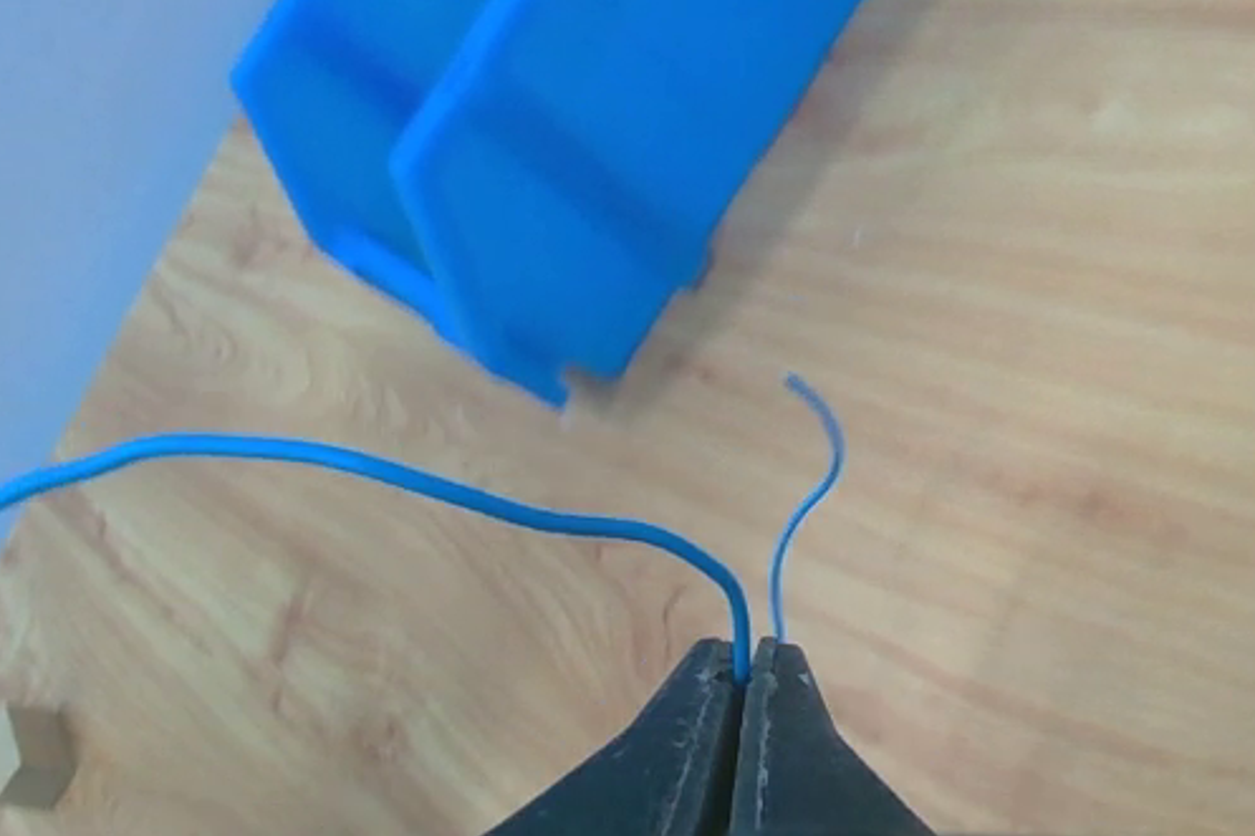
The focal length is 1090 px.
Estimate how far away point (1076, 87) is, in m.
0.319
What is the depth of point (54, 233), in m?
0.645
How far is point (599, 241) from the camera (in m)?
0.352
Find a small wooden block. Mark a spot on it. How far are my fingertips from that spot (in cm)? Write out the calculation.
Where the fingertips would meet: at (733, 668), depth: about 14.9 cm
Small wooden block: at (26, 743), depth: about 50.8 cm
Forward = object depth - fingertip depth = 50.8 - 14.9 = 35.9 cm
Right of the fingertips: about -34.9 cm
Down from the fingertips: about 8.0 cm
Total distance = sqrt(forward^2 + right^2 + down^2) = sqrt(35.9^2 + (-34.9)^2 + 8.0^2) = 50.7 cm
